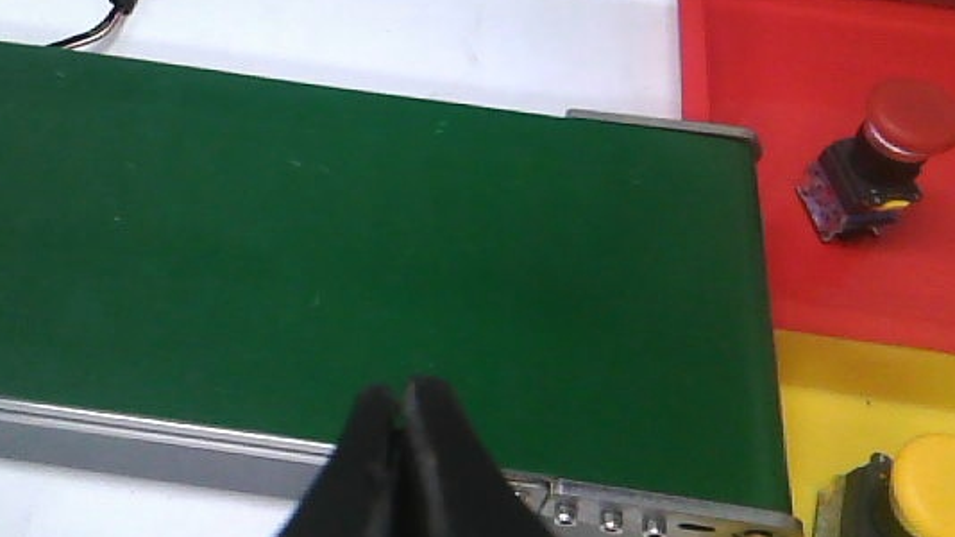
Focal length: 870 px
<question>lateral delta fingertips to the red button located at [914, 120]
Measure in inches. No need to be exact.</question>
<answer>Right: 8 in</answer>
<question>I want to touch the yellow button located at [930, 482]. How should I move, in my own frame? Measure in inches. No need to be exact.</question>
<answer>Right: 7 in, down: 4 in, forward: 5 in</answer>
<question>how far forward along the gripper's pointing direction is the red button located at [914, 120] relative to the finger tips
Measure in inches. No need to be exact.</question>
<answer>Approx. 9 in</answer>
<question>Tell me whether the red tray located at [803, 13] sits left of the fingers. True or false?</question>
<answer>False</answer>
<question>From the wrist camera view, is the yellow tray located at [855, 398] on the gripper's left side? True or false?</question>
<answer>False</answer>
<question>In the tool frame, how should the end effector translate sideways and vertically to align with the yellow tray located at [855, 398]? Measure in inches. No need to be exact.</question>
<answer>Right: 7 in, down: 5 in</answer>
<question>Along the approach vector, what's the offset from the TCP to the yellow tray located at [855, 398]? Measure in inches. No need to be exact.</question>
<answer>Approx. 8 in</answer>
